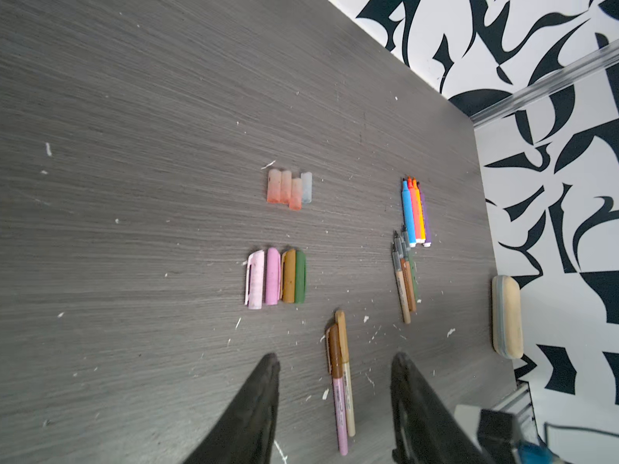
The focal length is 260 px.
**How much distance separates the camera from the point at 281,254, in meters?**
Roughly 0.319 meters.

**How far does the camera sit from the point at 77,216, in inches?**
Close to 8.9 inches.

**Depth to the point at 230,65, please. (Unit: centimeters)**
Approximately 32.3 centimeters.

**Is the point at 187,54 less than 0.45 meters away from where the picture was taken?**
Yep.

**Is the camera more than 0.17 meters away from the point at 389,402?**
Yep.

